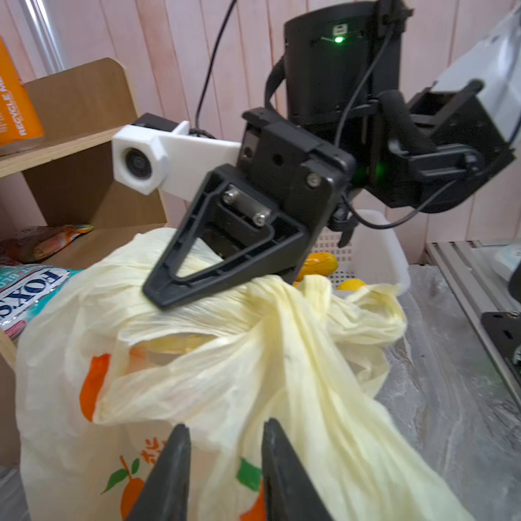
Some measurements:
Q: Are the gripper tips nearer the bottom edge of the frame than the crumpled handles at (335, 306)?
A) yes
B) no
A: A
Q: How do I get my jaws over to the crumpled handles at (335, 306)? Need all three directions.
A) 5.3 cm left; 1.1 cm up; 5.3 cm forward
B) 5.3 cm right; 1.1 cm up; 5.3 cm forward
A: B
